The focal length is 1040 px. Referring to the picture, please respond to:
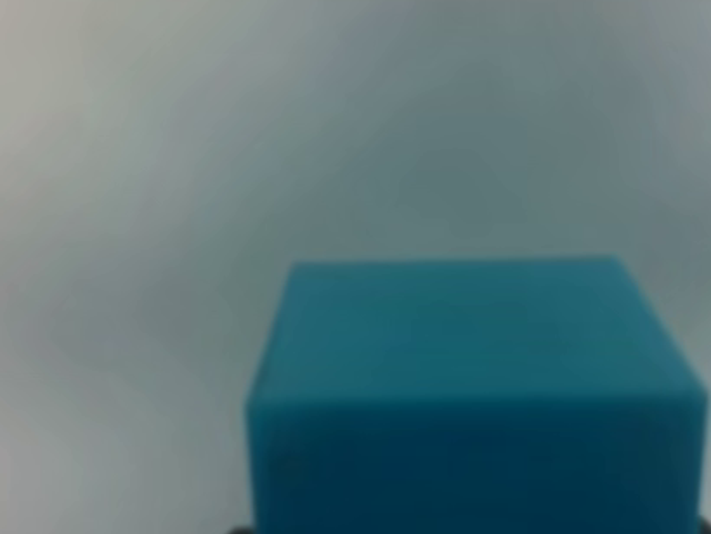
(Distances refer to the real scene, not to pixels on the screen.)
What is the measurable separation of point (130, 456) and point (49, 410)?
18 millimetres

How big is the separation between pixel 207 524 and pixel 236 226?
0.064 m

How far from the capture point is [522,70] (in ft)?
0.595

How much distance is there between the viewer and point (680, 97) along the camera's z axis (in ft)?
0.628

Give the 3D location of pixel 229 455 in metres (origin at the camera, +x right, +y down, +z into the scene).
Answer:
(-0.024, 0.036, 0.200)

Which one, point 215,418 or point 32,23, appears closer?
point 32,23

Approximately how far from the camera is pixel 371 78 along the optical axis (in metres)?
0.175

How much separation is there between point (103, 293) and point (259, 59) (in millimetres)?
47

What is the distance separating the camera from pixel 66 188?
169mm

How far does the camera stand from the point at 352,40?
17.1cm

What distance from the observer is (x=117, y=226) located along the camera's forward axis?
0.572ft

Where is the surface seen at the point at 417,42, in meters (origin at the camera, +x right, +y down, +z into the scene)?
(0.010, -0.037, 0.174)

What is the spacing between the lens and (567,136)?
0.620 feet

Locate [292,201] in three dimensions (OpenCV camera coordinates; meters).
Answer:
(-0.011, -0.011, 0.181)

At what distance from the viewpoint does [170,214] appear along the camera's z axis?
6.93 inches

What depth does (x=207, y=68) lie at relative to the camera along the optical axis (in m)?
0.167

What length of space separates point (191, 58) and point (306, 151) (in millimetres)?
24

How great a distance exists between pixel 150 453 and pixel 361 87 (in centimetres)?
7.8

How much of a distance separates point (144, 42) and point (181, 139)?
16mm
